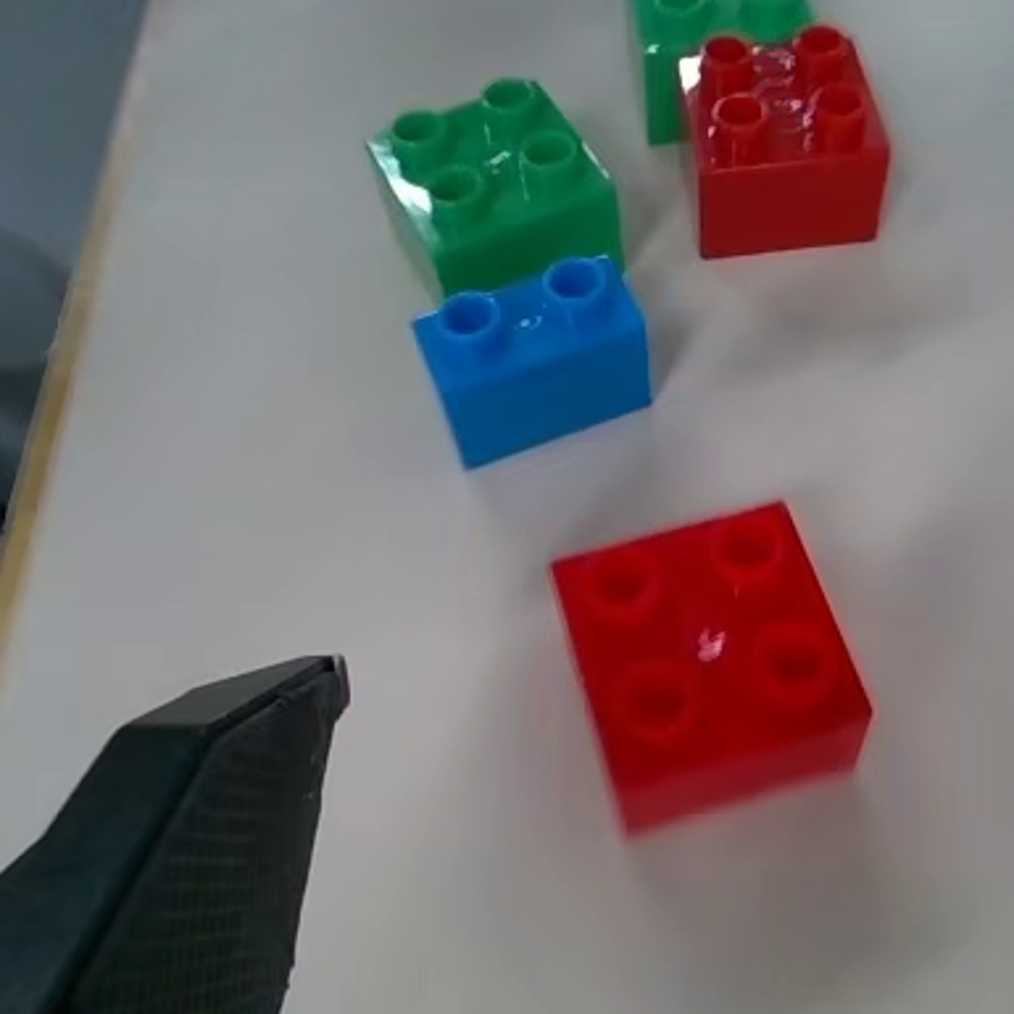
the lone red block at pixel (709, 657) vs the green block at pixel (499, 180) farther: the green block
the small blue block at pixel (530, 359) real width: 3.2 centimetres
